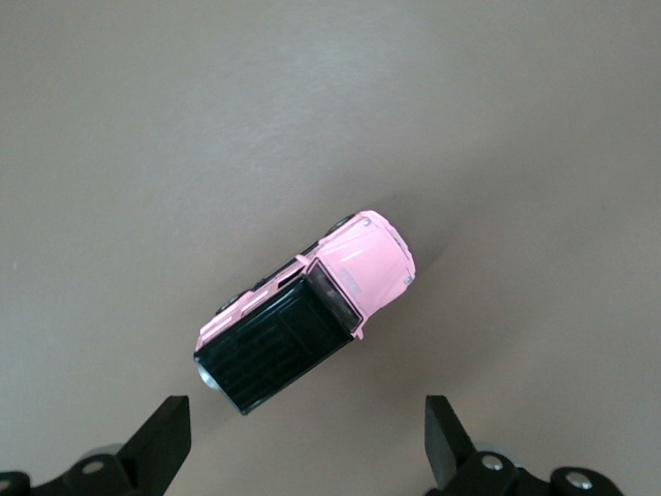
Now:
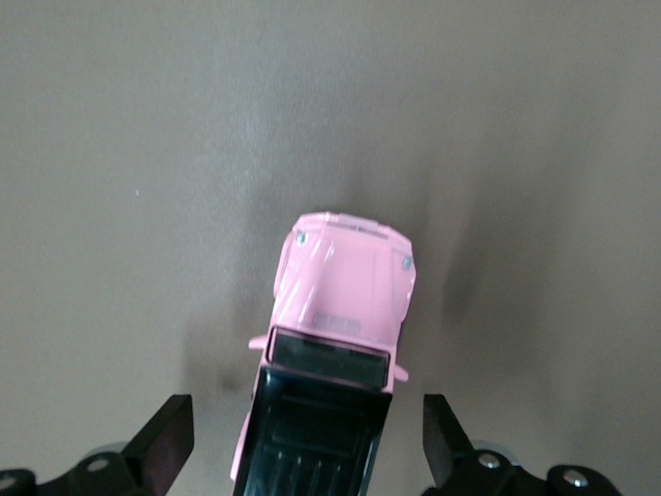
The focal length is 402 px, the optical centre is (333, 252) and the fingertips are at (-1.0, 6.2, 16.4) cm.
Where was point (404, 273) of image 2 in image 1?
[402, 284]
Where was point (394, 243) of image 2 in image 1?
[409, 265]
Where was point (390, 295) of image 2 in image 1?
[386, 290]
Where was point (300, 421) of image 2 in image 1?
[298, 316]
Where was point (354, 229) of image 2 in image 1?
[395, 241]
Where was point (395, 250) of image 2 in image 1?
[407, 269]
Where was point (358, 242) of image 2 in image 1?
[393, 250]
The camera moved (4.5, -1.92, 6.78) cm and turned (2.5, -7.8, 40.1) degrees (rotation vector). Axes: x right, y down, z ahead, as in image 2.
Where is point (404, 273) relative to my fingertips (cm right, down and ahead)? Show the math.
Match in image 1: (402, 284)
Lens distortion: small
Without the rotation = (402, 284) rotated by (-2.5, 7.8, -40.1) degrees = (466, 229)
Parallax in x = 466 - 404 = 62 px
Pixels from centre = 466 - 333 = 133 px
Depth = (focal length × move right - pixels from centre × move ahead) / parallax = (402 × 4.5 - 133 × 6.78) / 62 = (1809 - 901.74) / 62 = 907.26 / 62 = 14.6 cm
Right of the camera = (x - centre x) × depth / focal length = (404 - 333) × 14.6 / 402 = 2.6 cm
Down from the camera = (y - centre y) × depth / focal length = (273 - 252) × 14.6 / 402 = 0.8 cm
From the fingertips = (right, down, depth) - fingertips = (2.6, 0.8, 14.6) - (-1.0, 6.2, 16.4) = (3.6, -5.4, -1.8) cm
Between the fingers? no
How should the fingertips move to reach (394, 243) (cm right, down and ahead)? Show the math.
Match in image 1: (409, 265)
Lens distortion: small
Without the rotation = (409, 265) rotated by (-2.5, 7.8, -40.1) degrees = (459, 209)
Parallax in x = 459 - 394 = 65 px
Pixels from centre = 459 - 333 = 126 px
Depth = (focal length × move right - pixels from centre × move ahead) / parallax = (402 × 4.5 - 126 × 6.78) / 65 = (1809 - 854.28) / 65 = 954.72 / 65 = 14.7 cm
Right of the camera = (x - centre x) × depth / focal length = (394 - 333) × 14.7 / 402 = 2.2 cm
Down from the camera = (y - centre y) × depth / focal length = (243 - 252) × 14.7 / 402 = -0.3 cm
From the fingertips = (right, down, depth) - fingertips = (2.2, -0.3, 14.7) - (-1.0, 6.2, 16.4) = (3.2, -6.5, -1.7) cm
Between the fingers? no
